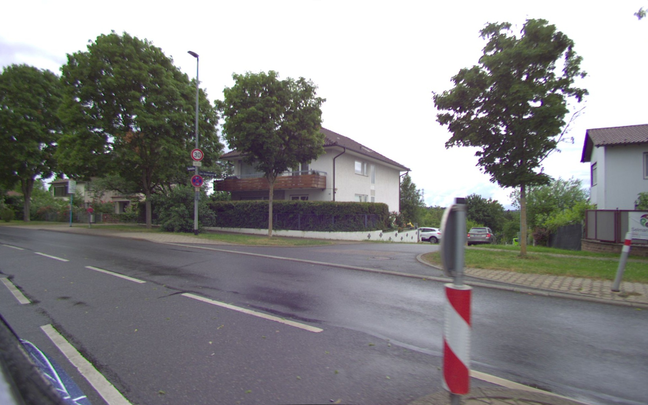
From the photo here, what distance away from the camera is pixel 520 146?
10.5 meters

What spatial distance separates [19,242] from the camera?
15333mm

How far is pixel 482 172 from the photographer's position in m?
11.0

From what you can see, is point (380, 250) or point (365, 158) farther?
point (365, 158)

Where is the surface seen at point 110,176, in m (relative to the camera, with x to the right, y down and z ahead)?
(-14.23, -1.63, 23.01)

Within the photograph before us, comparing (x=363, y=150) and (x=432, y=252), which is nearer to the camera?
(x=432, y=252)

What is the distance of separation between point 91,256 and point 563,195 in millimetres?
36391

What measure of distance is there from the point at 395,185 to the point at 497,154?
84.2 feet

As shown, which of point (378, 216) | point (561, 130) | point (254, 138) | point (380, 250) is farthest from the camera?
point (378, 216)

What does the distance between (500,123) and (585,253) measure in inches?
263

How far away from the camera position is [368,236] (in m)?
20.1

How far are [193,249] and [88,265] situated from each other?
3424 mm

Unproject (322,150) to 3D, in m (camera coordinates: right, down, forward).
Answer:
(0.16, -2.46, 16.77)

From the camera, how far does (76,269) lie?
819 cm

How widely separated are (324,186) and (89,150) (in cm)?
1459

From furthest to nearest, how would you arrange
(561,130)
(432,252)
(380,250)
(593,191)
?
(593,191) > (380,250) > (432,252) > (561,130)

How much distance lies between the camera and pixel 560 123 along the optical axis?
8360mm

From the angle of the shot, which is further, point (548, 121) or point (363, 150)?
point (363, 150)

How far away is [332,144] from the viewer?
2365cm

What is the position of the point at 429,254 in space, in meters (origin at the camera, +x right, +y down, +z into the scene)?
(3.74, 1.76, 11.42)

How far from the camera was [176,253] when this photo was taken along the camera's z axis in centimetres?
1099

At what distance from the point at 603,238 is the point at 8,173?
41.7m

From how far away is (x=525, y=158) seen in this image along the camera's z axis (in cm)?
1013
